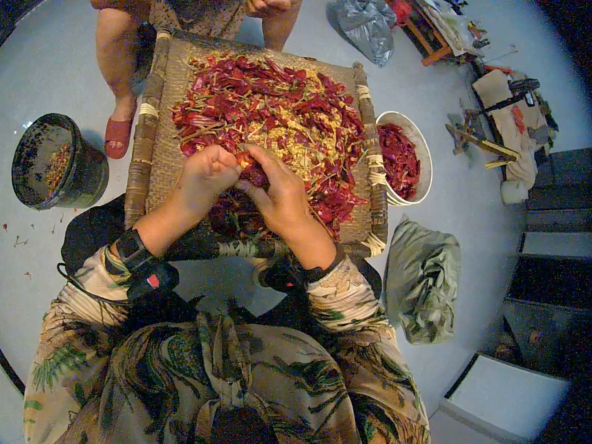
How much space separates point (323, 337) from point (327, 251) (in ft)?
0.468

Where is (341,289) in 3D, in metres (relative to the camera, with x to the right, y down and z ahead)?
(0.071, 0.102, 0.330)

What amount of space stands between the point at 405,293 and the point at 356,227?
21.42 inches

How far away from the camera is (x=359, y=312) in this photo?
33.4cm

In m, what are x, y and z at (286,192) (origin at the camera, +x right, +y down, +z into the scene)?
(-0.011, -0.037, 0.284)

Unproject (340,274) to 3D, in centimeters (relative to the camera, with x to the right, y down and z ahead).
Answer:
(6.6, 7.5, 32.4)

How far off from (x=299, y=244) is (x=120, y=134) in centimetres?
73.9

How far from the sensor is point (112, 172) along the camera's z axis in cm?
57.7

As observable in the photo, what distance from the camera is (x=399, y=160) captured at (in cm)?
66.7

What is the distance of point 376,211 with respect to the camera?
0.528 m

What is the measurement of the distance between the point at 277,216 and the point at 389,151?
0.530 m

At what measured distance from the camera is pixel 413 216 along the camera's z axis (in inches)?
89.50

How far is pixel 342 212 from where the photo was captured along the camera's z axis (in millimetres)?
535

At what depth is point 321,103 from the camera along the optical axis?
1.575 ft

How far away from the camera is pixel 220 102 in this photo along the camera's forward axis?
0.428 metres

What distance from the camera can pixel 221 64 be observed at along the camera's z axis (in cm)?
45.0
